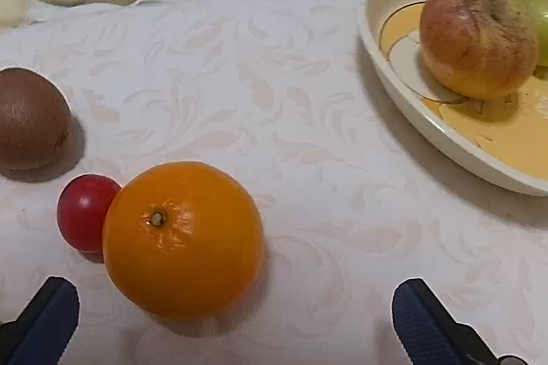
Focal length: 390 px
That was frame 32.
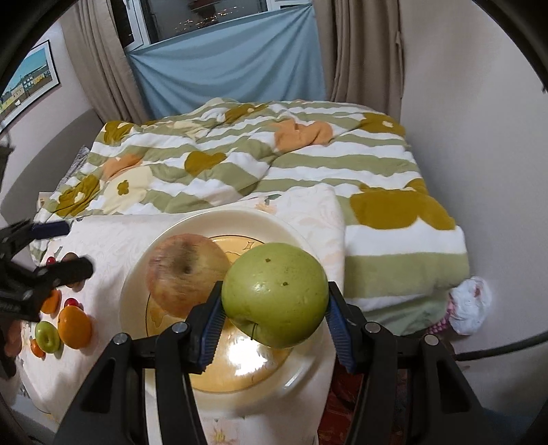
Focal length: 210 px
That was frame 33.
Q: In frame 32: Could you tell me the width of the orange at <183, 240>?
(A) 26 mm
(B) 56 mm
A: B
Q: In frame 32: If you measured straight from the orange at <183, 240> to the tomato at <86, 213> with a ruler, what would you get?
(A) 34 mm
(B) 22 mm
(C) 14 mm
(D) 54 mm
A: D
